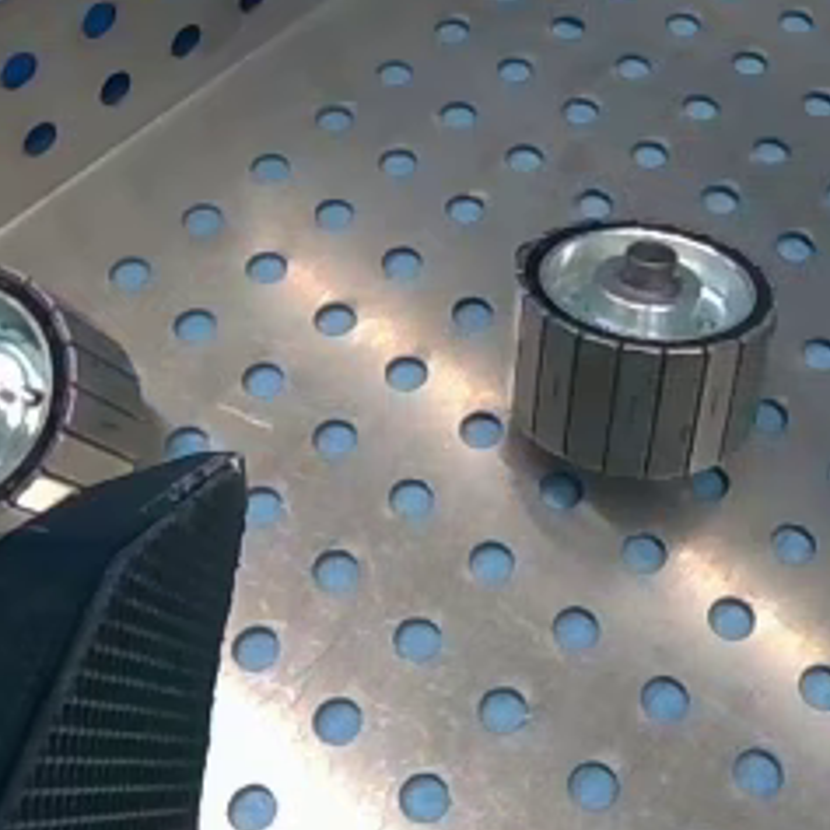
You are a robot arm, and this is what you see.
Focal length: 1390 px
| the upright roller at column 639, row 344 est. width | 3.4 cm. |
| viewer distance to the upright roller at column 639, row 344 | 19.1 cm. |
